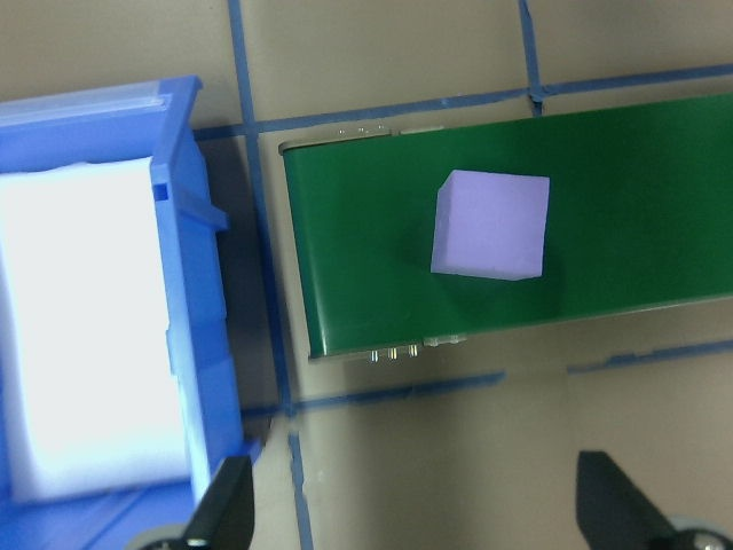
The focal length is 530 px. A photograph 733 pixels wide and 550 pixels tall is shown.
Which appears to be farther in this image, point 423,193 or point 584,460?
point 423,193

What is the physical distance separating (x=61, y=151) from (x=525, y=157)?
1.129 ft

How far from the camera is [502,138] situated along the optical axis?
1.232ft

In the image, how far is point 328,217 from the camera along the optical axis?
14.74 inches

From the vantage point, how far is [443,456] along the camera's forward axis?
43.9cm

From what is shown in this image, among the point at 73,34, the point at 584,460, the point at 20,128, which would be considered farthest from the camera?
the point at 73,34

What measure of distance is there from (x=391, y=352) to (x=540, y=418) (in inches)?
6.15

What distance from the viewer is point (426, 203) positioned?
375 millimetres

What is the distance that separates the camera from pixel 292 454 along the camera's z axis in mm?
439

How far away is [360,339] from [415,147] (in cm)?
14.1

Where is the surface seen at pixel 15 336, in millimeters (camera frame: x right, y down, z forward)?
(-271, 46, 403)

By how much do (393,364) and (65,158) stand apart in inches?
11.95

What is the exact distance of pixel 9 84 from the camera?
1.456 feet

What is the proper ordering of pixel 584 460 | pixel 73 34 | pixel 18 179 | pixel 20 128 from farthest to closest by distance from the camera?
pixel 73 34, pixel 18 179, pixel 20 128, pixel 584 460

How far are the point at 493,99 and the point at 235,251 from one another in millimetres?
251

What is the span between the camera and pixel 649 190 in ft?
1.230

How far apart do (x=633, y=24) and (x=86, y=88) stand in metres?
0.464

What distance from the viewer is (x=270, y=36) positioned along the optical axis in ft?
1.459

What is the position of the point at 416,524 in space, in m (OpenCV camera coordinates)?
(0.037, 0.206, 0.438)

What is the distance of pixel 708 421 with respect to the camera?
0.441 meters

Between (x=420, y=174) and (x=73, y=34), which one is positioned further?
(x=73, y=34)

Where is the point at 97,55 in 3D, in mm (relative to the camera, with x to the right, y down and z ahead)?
(-229, -185, 444)

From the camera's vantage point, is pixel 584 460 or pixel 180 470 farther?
pixel 180 470
